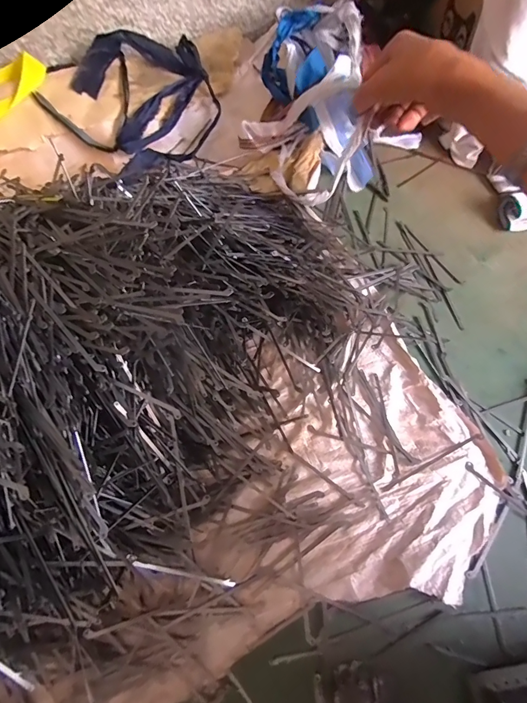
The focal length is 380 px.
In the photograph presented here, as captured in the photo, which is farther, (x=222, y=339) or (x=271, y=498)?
(x=222, y=339)

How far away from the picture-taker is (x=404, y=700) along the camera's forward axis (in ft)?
1.00

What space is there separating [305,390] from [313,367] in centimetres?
2.8

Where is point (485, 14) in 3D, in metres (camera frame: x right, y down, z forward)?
(0.263, -0.399, 0.446)

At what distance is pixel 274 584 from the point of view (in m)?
0.34

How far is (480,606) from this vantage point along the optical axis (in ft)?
1.09

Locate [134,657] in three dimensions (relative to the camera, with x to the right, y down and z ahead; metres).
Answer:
(-0.111, 0.264, 0.324)

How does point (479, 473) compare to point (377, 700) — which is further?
point (479, 473)

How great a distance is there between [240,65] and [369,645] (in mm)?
807

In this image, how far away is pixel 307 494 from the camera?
369 mm

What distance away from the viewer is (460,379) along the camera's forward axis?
0.42m

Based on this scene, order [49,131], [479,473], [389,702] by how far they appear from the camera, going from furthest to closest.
[49,131] > [479,473] > [389,702]

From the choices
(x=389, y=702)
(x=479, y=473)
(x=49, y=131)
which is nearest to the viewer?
(x=389, y=702)

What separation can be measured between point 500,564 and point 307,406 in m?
0.22

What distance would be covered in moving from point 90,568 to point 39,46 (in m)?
0.77

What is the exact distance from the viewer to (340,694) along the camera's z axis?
0.31m

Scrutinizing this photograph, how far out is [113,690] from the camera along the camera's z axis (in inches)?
12.42

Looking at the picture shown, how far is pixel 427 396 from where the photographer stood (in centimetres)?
39.6

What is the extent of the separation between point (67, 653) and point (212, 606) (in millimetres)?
126

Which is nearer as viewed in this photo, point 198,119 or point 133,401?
point 133,401

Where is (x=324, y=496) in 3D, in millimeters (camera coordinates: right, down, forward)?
(60, 142, 369)

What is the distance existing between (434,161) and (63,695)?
732 millimetres

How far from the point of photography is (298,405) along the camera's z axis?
40.8 centimetres
